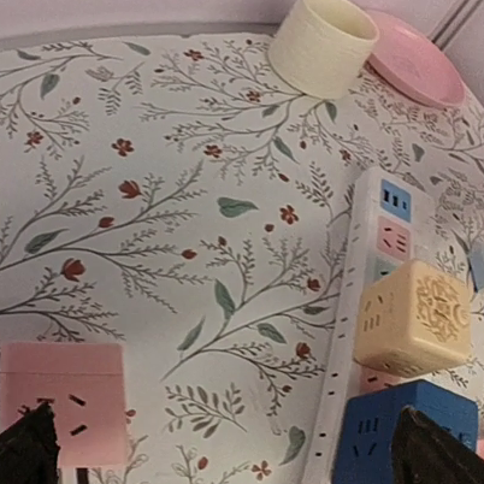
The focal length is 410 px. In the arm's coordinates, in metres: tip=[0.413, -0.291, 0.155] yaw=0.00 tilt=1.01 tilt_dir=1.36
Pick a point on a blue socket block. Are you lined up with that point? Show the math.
Blue socket block: pixel (363, 471)
Going straight down, the gripper lands at: (144, 441)
Offset right in the image ≈ 0.106 m
Offset up in the image ≈ -0.020 m
Image right, in the arm's axes = (cos(yaw), sin(yaw)) = (cos(0.00), sin(0.00)) = (1.000, 0.000)
Image up, in the arm's axes = (-sin(yaw), cos(yaw)) = (0.000, 1.000)
Move = offset right × image right + offset up × image up = 0.106 × (1.000, 0.000) + (-0.020) × (0.000, 1.000) = (0.106, -0.020) m
Target = tip + move = (0.413, -0.291) + (0.106, -0.020) = (0.519, -0.311) m
Length of the move = √(0.106² + (-0.020)²) = 0.108 m
Lined up (within 0.02 m)? 0.108 ≥ 0.02, so no
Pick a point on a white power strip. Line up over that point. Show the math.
White power strip: pixel (391, 218)
Going straight down, the gripper lands at: (144, 441)
Offset right in the image ≈ 0.184 m
Offset up in the image ≈ 0.169 m
Image right, in the arm's axes = (cos(yaw), sin(yaw)) = (cos(0.00), sin(0.00)) = (1.000, 0.000)
Image up, in the arm's axes = (-sin(yaw), cos(yaw)) = (0.000, 1.000)
Move = offset right × image right + offset up × image up = 0.184 × (1.000, 0.000) + 0.169 × (0.000, 1.000) = (0.184, 0.169) m
Target = tip + move = (0.413, -0.291) + (0.184, 0.169) = (0.597, -0.122) m
Length of the move = √(0.184² + 0.169²) = 0.250 m
Lined up already (within 0.02 m)? 0.250 ≥ 0.02, so no
